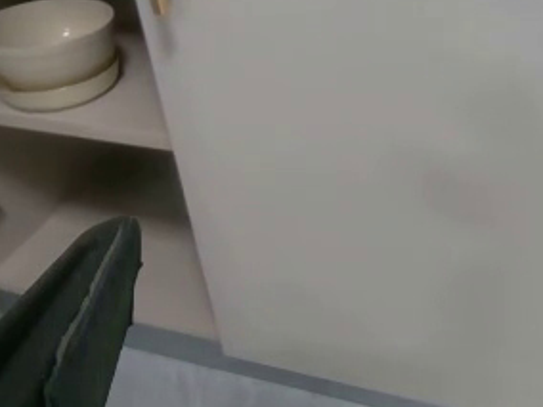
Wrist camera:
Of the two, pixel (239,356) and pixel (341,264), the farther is pixel (239,356).
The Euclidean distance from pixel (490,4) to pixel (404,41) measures 6.6 cm.
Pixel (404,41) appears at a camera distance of 46.5 cm.
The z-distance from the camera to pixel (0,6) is 91.0 cm.
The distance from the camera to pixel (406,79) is 48.2 cm.
